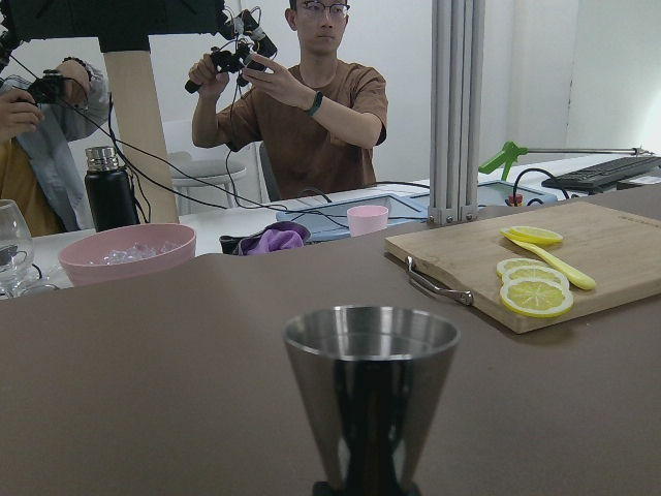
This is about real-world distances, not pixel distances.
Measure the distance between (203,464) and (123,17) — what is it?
103.0cm

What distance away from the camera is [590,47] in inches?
89.28

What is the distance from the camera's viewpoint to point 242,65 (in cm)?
116.9

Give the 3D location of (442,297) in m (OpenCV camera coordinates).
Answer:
(0.110, 0.046, 0.475)

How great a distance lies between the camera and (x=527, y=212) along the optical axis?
2.214 feet

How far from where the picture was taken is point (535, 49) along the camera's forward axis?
2423 mm

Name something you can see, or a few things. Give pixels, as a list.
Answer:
- pink bowl (129, 253)

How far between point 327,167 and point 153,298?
110.1cm

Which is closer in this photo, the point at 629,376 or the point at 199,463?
the point at 199,463

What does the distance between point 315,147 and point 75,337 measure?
1.172 m

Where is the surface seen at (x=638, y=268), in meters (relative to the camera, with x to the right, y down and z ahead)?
(0.304, 0.017, 0.473)

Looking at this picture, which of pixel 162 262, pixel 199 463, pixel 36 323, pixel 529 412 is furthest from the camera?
pixel 162 262

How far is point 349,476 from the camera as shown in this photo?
5.81 inches

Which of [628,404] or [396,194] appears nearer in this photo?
[628,404]

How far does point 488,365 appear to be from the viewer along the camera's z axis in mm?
363

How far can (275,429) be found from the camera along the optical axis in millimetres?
311

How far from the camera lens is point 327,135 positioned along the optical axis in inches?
59.54

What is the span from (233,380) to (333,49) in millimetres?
1303
